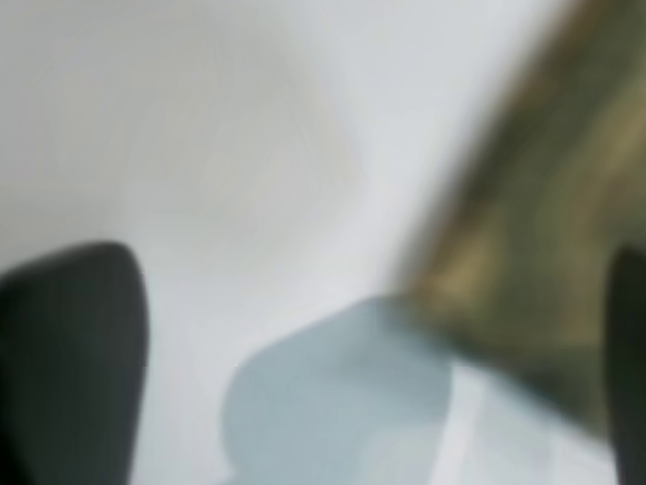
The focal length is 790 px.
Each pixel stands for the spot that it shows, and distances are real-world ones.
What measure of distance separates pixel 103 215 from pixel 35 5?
0.035 m

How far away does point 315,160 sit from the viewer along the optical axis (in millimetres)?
148

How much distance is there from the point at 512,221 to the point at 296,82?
0.051 metres

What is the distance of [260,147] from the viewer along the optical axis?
0.145 m

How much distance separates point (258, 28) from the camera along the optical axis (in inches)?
5.86

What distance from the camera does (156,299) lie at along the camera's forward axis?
0.135 metres

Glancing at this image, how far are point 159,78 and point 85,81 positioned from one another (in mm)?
12

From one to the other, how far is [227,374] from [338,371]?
2.0 cm

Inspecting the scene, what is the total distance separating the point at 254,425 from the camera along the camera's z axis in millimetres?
136

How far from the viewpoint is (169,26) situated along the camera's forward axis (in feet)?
0.471

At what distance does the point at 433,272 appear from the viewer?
0.152 metres

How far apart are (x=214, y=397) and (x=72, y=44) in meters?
0.063

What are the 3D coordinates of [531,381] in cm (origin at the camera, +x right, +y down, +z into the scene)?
(4.3, 2.8, 15.5)

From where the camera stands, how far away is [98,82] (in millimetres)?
138

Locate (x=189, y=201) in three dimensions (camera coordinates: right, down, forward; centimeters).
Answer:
(-2.2, -0.7, 13.9)

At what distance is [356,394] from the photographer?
0.469 ft

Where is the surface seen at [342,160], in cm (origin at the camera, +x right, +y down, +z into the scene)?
(0.4, -1.5, 15.0)
